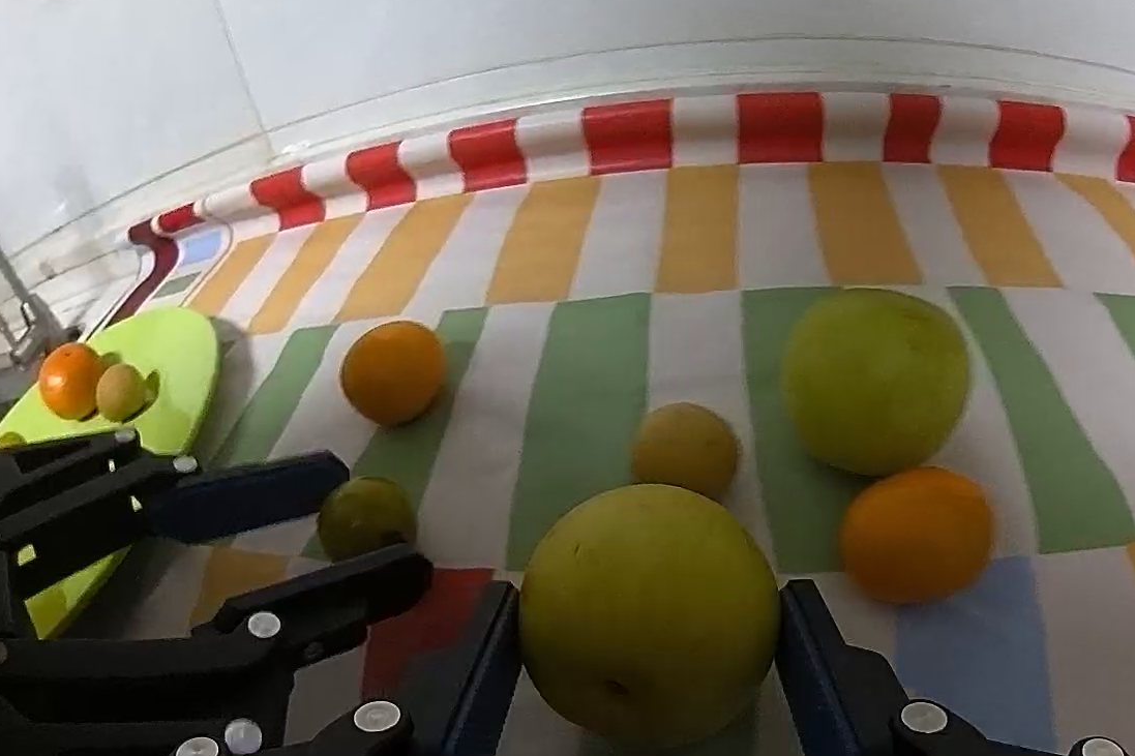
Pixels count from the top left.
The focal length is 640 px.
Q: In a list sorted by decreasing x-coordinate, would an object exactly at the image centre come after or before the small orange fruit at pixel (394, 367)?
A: before
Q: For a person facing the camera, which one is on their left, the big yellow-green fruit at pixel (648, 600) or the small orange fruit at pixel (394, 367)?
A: the big yellow-green fruit
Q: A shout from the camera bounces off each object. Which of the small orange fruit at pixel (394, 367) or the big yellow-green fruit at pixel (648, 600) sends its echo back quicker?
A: the big yellow-green fruit
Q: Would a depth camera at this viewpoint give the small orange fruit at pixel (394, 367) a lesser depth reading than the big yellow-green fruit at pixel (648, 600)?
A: no
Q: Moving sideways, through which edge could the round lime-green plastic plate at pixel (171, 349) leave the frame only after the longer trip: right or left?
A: right
